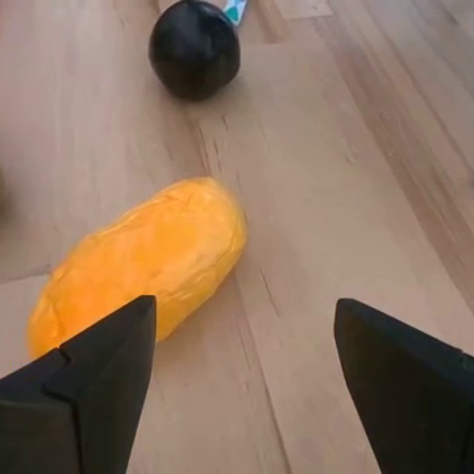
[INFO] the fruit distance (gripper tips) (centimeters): 7
